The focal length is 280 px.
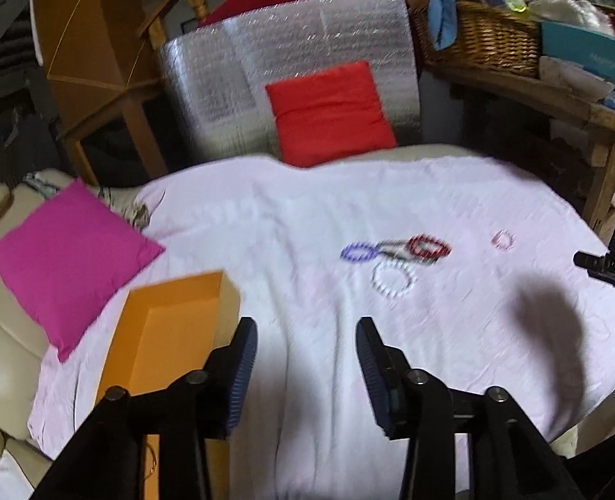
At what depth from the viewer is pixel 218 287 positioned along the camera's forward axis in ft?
1.385

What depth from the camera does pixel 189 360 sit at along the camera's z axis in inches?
14.27

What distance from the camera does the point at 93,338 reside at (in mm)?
443

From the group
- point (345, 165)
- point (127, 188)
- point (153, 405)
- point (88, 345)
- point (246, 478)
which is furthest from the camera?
point (127, 188)

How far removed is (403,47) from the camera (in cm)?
84.3

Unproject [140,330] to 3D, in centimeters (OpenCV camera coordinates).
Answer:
(-29.4, 14.1, 41.5)

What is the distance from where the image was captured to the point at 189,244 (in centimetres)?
62.7

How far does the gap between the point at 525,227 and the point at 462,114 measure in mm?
888

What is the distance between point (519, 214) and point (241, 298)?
554 millimetres

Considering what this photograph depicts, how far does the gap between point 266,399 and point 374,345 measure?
10.41 inches

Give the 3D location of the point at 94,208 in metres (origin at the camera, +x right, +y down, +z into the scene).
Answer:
(-0.563, -0.111, 0.576)

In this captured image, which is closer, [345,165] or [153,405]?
[153,405]

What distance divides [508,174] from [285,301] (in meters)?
0.620

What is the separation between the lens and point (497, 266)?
36.8 cm

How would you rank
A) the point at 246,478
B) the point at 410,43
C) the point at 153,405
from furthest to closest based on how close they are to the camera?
the point at 410,43 → the point at 246,478 → the point at 153,405

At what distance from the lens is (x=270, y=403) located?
0.985 ft

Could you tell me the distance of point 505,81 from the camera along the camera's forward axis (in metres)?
0.493

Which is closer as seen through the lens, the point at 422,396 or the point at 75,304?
the point at 422,396

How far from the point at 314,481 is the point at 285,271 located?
32.4cm

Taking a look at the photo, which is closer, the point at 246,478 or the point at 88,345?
the point at 246,478

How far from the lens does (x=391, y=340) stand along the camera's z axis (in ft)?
1.066

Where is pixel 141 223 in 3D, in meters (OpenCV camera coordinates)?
(-0.467, -0.077, 0.689)

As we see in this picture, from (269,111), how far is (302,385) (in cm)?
103.6
